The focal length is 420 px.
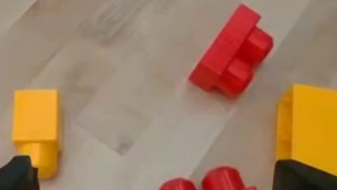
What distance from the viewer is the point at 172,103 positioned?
0.330 m

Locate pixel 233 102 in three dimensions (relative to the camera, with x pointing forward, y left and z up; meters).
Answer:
(0.337, -0.049, -0.006)

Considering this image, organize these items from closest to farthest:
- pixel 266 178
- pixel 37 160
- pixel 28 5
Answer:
pixel 37 160 → pixel 266 178 → pixel 28 5

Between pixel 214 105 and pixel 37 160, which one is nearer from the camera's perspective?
pixel 37 160

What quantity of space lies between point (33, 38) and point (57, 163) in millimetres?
109

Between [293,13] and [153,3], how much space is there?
119mm

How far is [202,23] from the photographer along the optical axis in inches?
14.32

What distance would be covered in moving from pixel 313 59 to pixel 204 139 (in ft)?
0.382

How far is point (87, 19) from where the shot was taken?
35.3cm

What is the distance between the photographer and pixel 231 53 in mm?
318

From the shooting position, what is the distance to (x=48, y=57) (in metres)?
0.335

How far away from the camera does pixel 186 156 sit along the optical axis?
31.4 cm

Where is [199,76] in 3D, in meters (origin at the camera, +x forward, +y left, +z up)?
(0.325, -0.023, 0.014)

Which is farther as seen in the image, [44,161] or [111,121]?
[111,121]

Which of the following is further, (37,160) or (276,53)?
(276,53)

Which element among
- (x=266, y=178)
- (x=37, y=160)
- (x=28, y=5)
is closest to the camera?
(x=37, y=160)

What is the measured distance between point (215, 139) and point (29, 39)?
17.0cm

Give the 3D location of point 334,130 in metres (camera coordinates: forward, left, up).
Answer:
(0.299, -0.111, -0.024)

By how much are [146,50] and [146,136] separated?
2.91 inches

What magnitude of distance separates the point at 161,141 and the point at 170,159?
0.050 ft

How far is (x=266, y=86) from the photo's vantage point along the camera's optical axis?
0.346 meters

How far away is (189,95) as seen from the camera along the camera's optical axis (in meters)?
0.335

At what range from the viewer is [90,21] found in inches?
13.90
